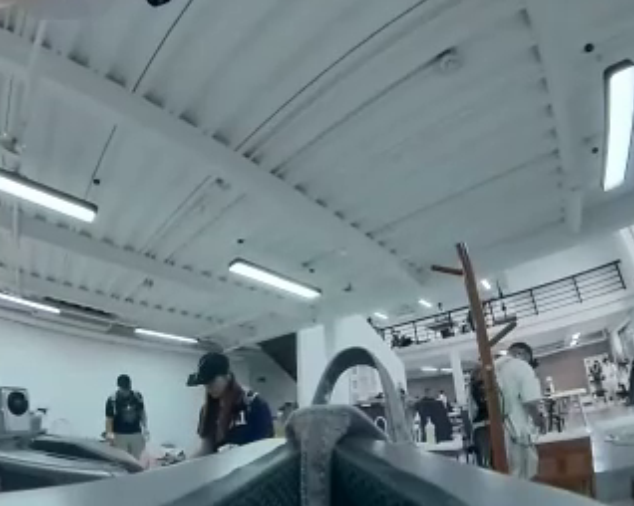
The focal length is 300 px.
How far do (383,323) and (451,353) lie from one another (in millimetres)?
1261

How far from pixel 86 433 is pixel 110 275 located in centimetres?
282.9

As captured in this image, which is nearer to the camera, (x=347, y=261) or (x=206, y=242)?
(x=206, y=242)

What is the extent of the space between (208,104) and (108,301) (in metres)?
3.954

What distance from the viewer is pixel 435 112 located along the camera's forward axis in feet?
5.958

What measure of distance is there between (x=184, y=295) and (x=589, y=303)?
7.150 meters

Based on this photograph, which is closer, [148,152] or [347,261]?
[148,152]

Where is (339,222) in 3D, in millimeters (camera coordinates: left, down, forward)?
(-215, -295, 2834)

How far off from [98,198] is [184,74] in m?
1.488

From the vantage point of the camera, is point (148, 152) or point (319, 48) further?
point (148, 152)

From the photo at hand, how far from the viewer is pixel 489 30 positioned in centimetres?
130.3

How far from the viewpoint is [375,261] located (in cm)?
330.9

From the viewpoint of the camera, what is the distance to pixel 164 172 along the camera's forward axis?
2153 mm

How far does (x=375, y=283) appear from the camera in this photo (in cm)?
416.0

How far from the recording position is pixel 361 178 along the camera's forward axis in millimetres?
2376

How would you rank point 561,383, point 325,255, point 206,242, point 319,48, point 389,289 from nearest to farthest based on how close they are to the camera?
point 319,48 → point 206,242 → point 325,255 → point 389,289 → point 561,383

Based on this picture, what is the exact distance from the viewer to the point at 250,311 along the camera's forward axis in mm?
4879

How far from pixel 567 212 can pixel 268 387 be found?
17.207 feet

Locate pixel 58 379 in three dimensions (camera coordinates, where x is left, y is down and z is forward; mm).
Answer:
(4296, 1979, 3829)

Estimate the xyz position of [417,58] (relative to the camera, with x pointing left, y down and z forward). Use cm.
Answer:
(-54.6, -108.9, 149.2)

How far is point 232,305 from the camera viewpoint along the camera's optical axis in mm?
4615

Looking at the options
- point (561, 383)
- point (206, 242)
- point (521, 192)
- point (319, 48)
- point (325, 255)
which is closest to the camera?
point (319, 48)

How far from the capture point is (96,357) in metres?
4.293
